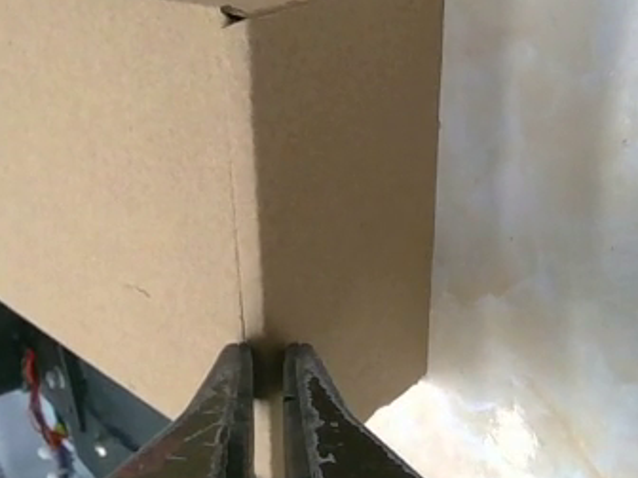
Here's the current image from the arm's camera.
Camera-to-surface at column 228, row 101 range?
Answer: about 12.7 cm
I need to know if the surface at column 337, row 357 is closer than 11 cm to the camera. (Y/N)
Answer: N
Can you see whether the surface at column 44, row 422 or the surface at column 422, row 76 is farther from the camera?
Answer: the surface at column 44, row 422
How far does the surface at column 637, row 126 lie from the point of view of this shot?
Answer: about 12.7 cm
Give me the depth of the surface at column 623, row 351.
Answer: about 14.1 cm
